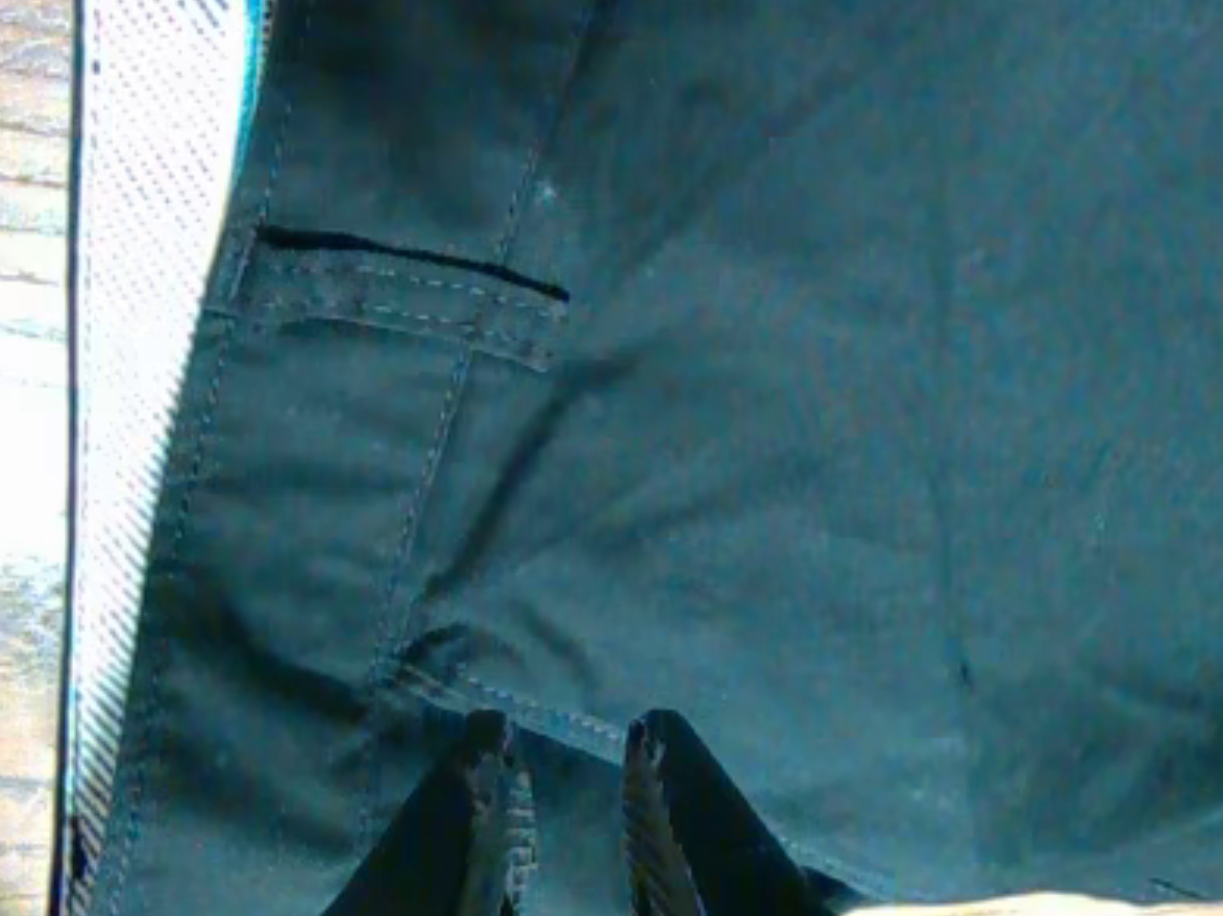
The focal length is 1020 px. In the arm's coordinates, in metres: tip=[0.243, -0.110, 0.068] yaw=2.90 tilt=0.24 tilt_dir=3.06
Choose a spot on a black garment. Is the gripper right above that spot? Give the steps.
Black garment: pixel (877, 370)
Spot straight below the gripper: (459, 420)
Offset right in the image ≈ 0.073 m
Offset up in the image ≈ 0.003 m
Image right, in the arm's axes = (cos(yaw), sin(yaw)) = (cos(2.90), sin(2.90)) = (-0.971, 0.239)
Image up, in the arm's axes = (-sin(yaw), cos(yaw)) = (-0.239, -0.971)
Move = offset right * image right + offset up * image up = 0.073 * (-0.971, 0.239) + 0.003 * (-0.239, -0.971) = (-0.072, 0.015) m
New position = tip + move = (0.243, -0.110) + (-0.072, 0.015) = (0.171, -0.095) m
Length of the move = sqrt((-0.072)^2 + 0.015^2) = 0.074 m
Lined up (within 0.02 m)? 0.074 >= 0.02, so no
